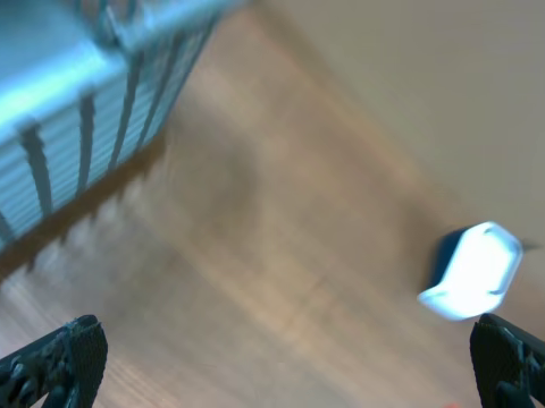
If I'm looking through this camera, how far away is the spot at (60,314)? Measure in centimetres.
36.7
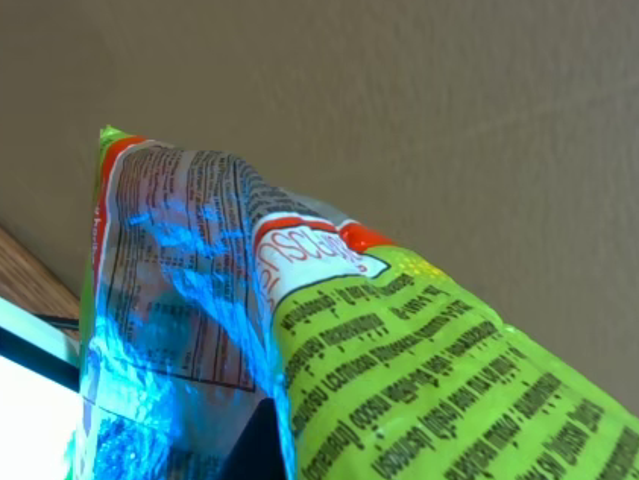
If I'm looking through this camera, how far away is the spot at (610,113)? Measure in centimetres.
16.9
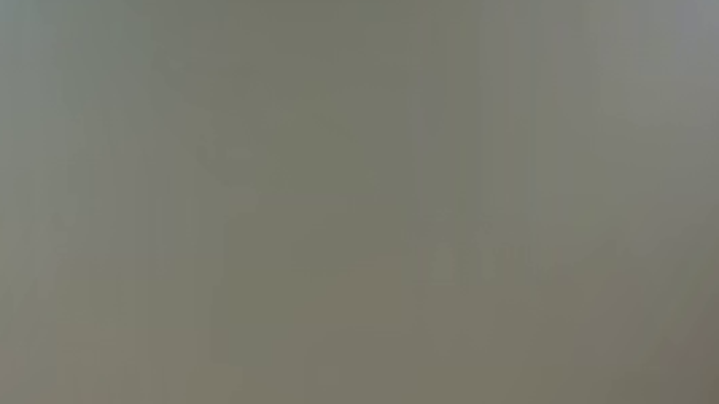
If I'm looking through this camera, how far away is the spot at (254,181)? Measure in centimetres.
66.9
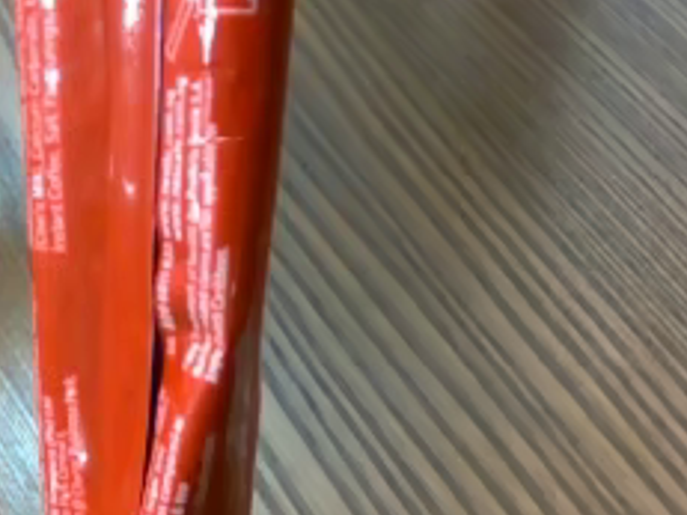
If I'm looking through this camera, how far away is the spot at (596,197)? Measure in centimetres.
28.9
